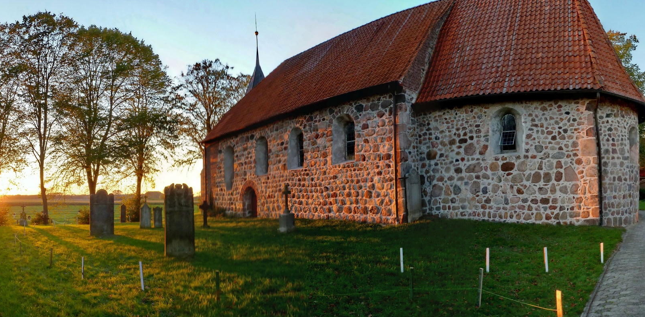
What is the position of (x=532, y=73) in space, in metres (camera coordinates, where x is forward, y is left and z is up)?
(13.80, -6.01, 2.46)

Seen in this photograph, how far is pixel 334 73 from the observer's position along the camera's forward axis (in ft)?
60.2

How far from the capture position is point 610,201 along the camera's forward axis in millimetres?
13817

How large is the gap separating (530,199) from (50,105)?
2461 centimetres

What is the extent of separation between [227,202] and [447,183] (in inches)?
484

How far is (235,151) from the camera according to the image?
75.2ft

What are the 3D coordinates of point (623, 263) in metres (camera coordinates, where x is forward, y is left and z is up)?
(10.04, -6.04, -2.10)

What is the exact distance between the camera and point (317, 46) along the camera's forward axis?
23744 mm

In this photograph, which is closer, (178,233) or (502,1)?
(178,233)

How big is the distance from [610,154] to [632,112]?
2.39m

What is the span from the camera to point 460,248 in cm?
1120

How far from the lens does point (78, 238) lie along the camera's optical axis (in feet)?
50.2

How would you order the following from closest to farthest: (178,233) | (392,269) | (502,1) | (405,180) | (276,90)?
(392,269) → (178,233) → (405,180) → (502,1) → (276,90)

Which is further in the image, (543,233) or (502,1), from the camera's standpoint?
(502,1)

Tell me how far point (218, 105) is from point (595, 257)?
93.9 ft

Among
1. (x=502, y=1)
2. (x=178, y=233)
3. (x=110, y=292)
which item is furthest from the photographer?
(x=502, y=1)

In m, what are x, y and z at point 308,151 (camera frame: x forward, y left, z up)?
(17.63, 0.57, 0.27)

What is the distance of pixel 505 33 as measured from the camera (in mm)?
15438

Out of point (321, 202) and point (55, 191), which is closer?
point (321, 202)

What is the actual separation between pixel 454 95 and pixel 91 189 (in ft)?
68.8

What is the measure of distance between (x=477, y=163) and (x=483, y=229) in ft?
7.32

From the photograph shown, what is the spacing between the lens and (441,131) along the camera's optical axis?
14963 millimetres

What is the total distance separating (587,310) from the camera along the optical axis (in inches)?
298
